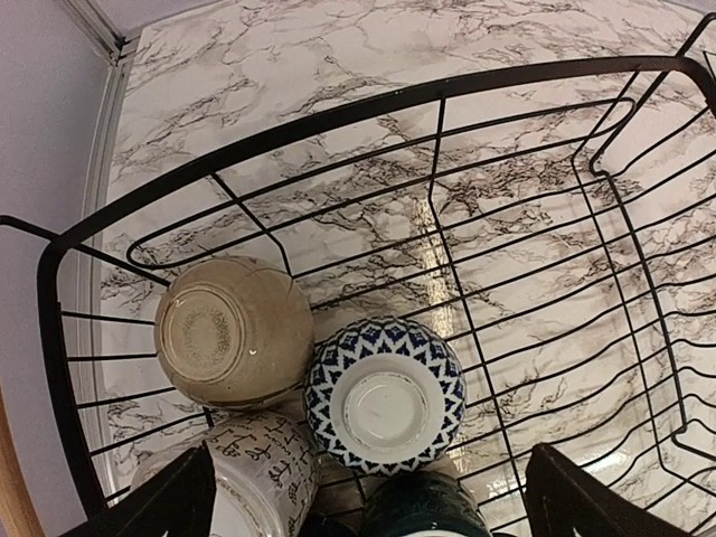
To bring the dark mug @ x=418, y=502 into the middle of the view after focusing on the tan mug @ x=235, y=319, should I tell the operator to pan right or left? Answer in JSON.
Answer:
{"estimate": "right"}
If the dark mug @ x=418, y=502 and the tan mug @ x=235, y=319 traded places in a tray, with the tan mug @ x=235, y=319 moving to where the dark mug @ x=418, y=502 is, which way in the image would the tan mug @ x=235, y=319 move, right or left? Answer in JSON.
Answer:
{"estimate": "right"}
